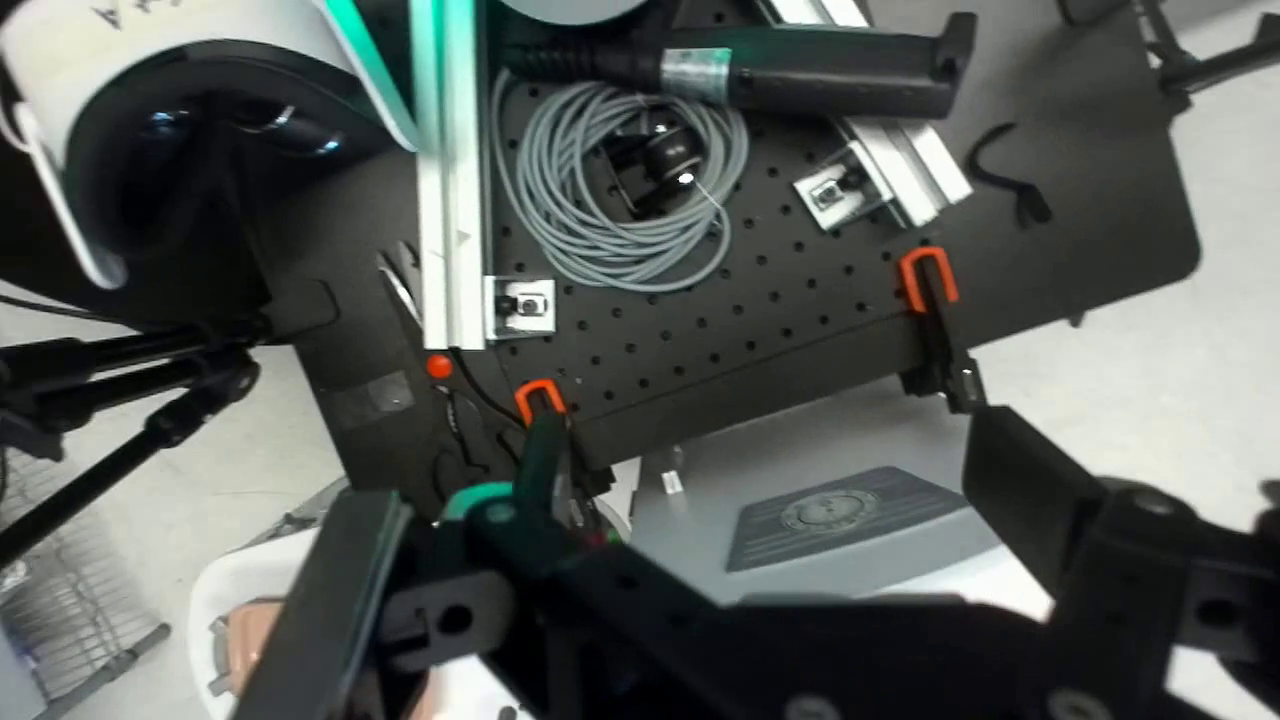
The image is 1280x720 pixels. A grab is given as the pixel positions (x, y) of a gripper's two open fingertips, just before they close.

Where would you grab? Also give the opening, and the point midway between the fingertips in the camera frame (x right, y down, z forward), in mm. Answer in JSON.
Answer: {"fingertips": [[905, 338], [965, 318]], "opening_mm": 39, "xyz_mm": [192, -20, 475]}

